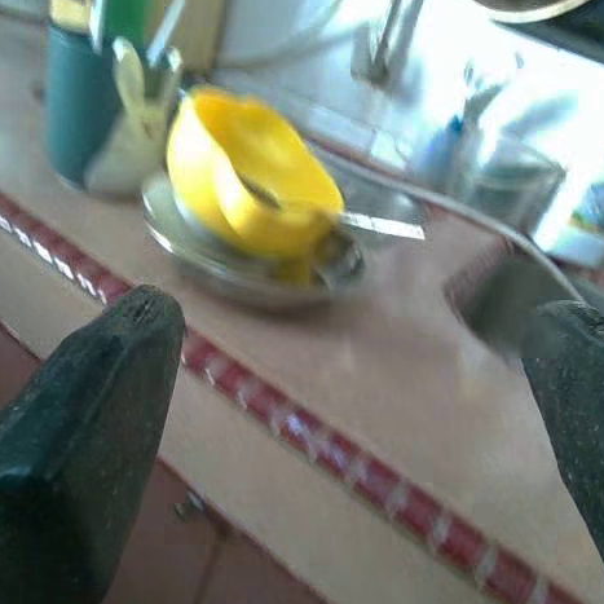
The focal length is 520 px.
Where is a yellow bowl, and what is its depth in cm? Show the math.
Location: (207, 172)
Edge pixels: (182, 102), (311, 248)
Apparent span = √((311 − 182)² + (248 − 102)²) = 195 px
True span ≈ 10.6 cm
Depth = focal length × true span ÷ apparent span = 520 × 10.6 ÷ 195 = 28.3 cm
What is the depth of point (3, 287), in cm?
32.1
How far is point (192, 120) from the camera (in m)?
0.28
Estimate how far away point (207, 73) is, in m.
0.87
